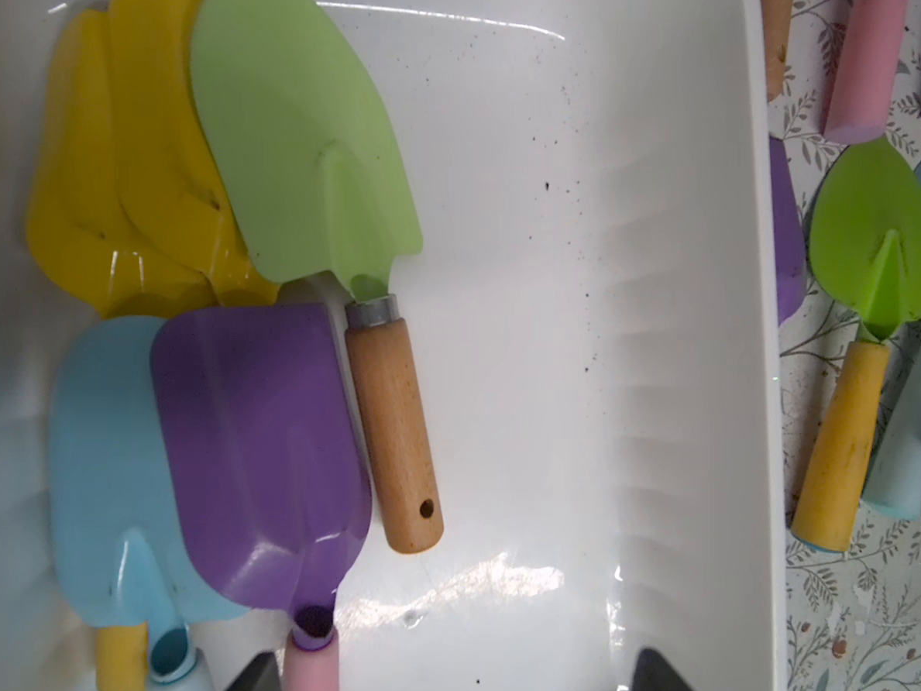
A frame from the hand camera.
For the purple shovel at (249, 388), what's the left/right correction for the gripper, in metres?
=> 0.060 m left
What is the full left/right, up/down, forward/back move of the jaws toward the wooden handle at (379, 349), in metres?
=> 0.025 m left / 0.019 m up / 0.096 m forward
In the tool frame, what's the up-or-down component of the offset to the purple shovel at (249, 388) from the tool axis, in metres?
=> 0.017 m up
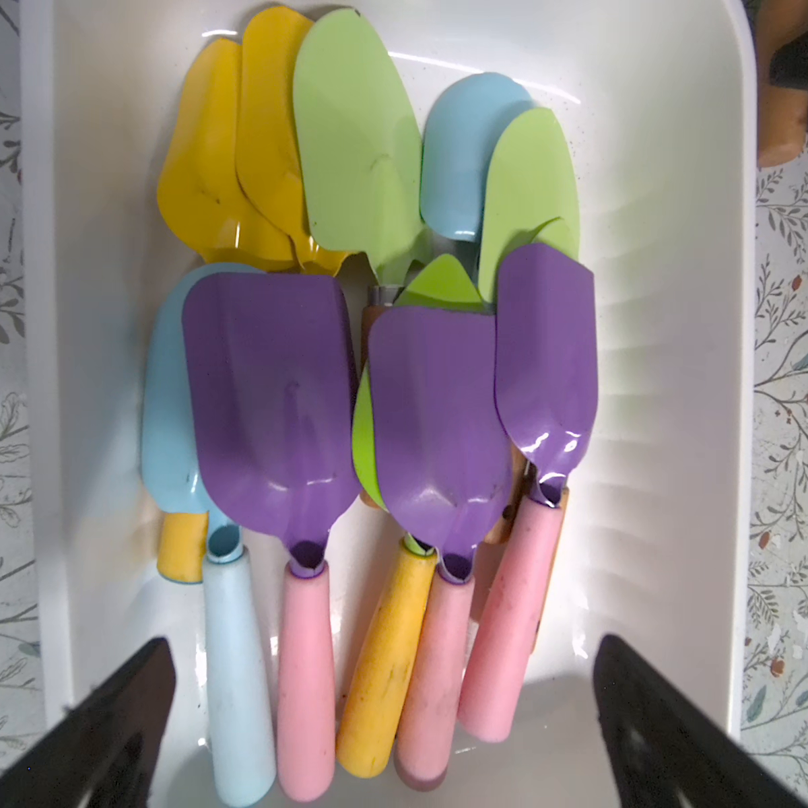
For the pink handle at (308, 675), what's the left/right correction for the gripper, in metres?
=> 0.028 m left
What is the full left/right, up/down, forward/back move of the jaws toward the purple shovel at (545, 360), in metres?
=> 0.067 m right / 0.020 m up / 0.109 m forward
In the tool frame, what's the up-or-down component of the offset to the pink handle at (308, 675) from the tool axis, in metres?
=> 0.077 m down
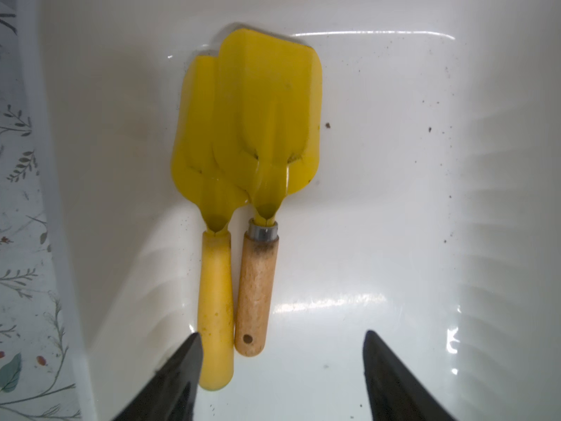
For the yellow shovel at (268, 75), what's the left/right correction for the gripper, in metres?
=> 0.007 m left
In the tool frame, what's the up-or-down component of the offset to the yellow shovel at (268, 75) from the tool axis, in metres?
=> 0.091 m up
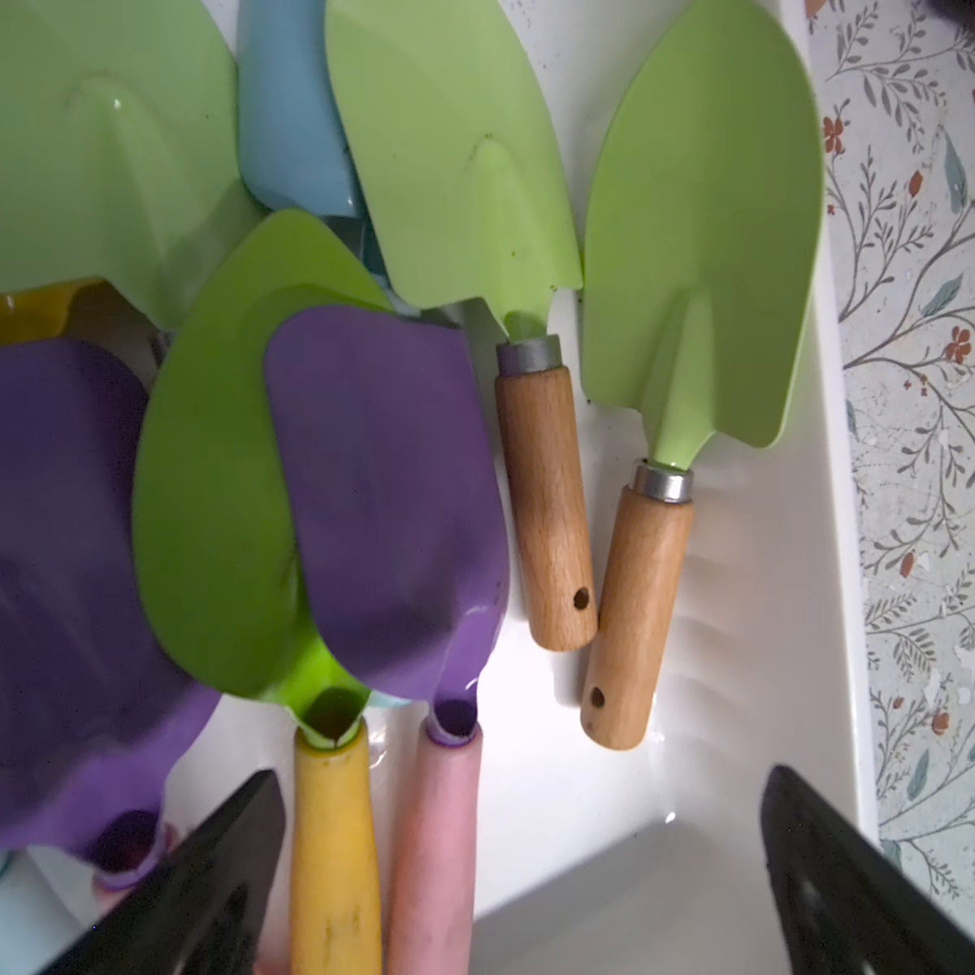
For the purple shovel at (370, 380), what's the left/right correction for the gripper, in metres?
=> 0.032 m left
In the tool frame, what's the up-or-down component of the offset to the purple shovel at (370, 380) from the tool axis, in metres?
=> 0.053 m up
